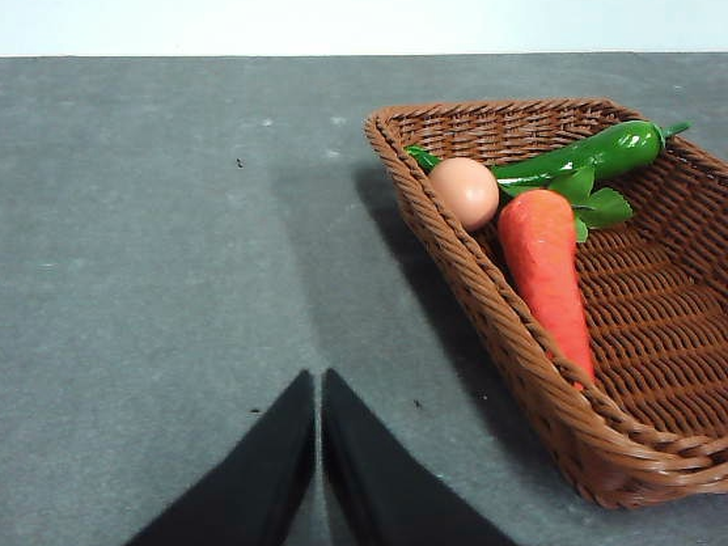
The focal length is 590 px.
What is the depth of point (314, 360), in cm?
29.5
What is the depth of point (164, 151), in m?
0.48
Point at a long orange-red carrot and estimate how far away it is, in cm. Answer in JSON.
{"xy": [537, 235], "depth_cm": 31.0}
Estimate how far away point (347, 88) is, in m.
0.62
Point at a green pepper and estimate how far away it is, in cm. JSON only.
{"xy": [630, 144], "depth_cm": 37.8}
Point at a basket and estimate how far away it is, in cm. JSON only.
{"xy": [637, 437], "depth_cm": 18.3}
